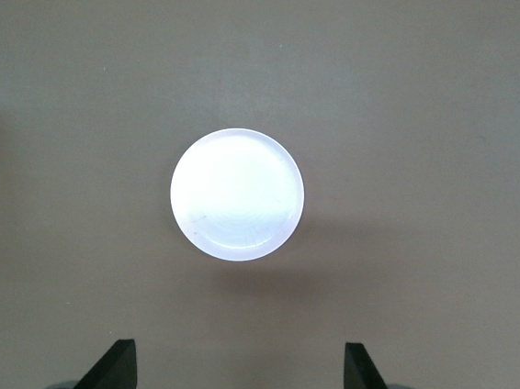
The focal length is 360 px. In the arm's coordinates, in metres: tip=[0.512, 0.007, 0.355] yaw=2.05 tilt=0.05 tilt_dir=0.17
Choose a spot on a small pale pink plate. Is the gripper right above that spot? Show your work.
Small pale pink plate: at (237, 194)
Going straight down, the gripper lands at: (260, 223)
Gap right in the picture ≈ -0.032 m
Gap up in the picture ≈ 0.042 m
Picture right, in the arm's axes = (cos(yaw), sin(yaw)) = (cos(2.05), sin(2.05)) = (-0.461, 0.887)
Picture up, in the arm's axes = (-sin(yaw), cos(yaw)) = (-0.887, -0.461)
Move = gap right · picture right + gap up · picture up = -0.032 · (-0.461, 0.887) + 0.042 · (-0.887, -0.461) = (-0.023, -0.048) m
Goal = tip + move = (0.512, 0.007) + (-0.023, -0.048) = (0.489, -0.041) m
Length of the move = √((-0.023)² + (-0.048)²) = 0.053 m
Lined up (within 0.02 m)? 0.053 ≥ 0.02, so no
